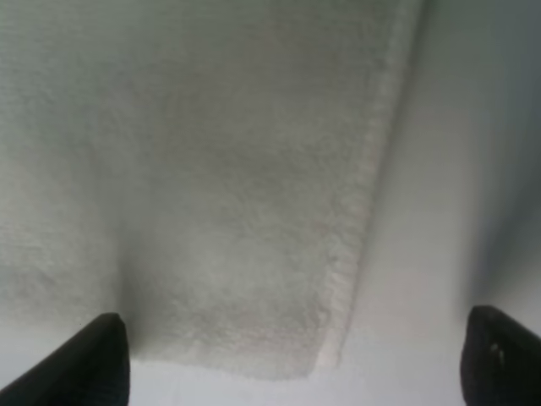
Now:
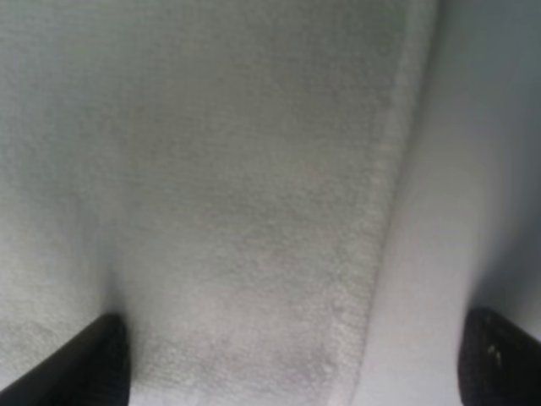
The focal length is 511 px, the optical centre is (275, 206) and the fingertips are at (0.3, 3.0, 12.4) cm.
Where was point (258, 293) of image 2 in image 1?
[257, 241]
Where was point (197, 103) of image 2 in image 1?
[206, 61]
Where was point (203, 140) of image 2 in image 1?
[209, 95]
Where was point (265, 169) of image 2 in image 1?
[267, 125]
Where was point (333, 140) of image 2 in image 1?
[331, 98]
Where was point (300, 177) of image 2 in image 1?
[299, 132]
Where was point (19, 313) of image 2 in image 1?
[25, 260]
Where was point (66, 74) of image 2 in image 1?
[84, 32]
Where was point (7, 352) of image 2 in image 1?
[10, 300]
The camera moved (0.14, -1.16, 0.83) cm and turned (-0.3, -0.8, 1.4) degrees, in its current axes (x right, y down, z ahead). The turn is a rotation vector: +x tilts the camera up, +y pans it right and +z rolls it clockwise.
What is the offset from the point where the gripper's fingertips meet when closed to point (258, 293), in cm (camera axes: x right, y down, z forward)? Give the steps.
In image 1: (257, 241)
Lens distortion: small
Corrected for the turn = (257, 241) rotated by (0.3, 0.8, -1.4) degrees = (265, 239)
Disparity in y = 239 − 293 = -54 px
Pixels from centre = 239 − 206 = 33 px
Depth = (focal length × move down − pixels from centre × move ahead) / disparity = (511 × (-1.16) − 33 × 0.83) / (-54) = (-592.76 − 27.39) / (-54) = -620.15 / (-54) = 11.5 cm
Right of the camera = (x − centre x) × depth / focal length = (258 − 275) × 11.5 / 511 = -0.4 cm
Down from the camera = (y − centre y) × depth / focal length = (293 − 206) × 11.5 / 511 = 2.0 cm
Offset = (right, down, depth) − fingertips = (-0.4, 2.0, 11.5) − (0.3, 3.0, 12.4) = (-0.7, -1.0, -0.9) cm
Is that point where the fingertips would close? maybe
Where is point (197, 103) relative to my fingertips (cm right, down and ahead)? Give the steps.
In image 1: (206, 61)
Lens distortion: small
Corrected for the turn = (206, 61) rotated by (0.3, 0.8, -1.4) degrees = (210, 60)
Disparity in y = 60 − 103 = -43 px
Pixels from centre = 60 − 206 = -146 px
Depth = (focal length × move down − pixels from centre × move ahead) / disparity = (511 × (-1.16) − (-146) × 0.83) / (-43) = (-592.76 − (-121.18)) / (-43) = -471.58 / (-43) = 11.0 cm
Right of the camera = (x − centre x) × depth / focal length = (197 − 275) × 11.0 / 511 = -1.7 cm
Down from the camera = (y − centre y) × depth / focal length = (103 − 206) × 11.0 / 511 = -2.2 cm
Offset = (right, down, depth) − fingertips = (-1.7, -2.2, 11.0) − (0.3, 3.0, 12.4) = (-2.0, -5.2, -1.4) cm
Is that point where the fingertips would close? no
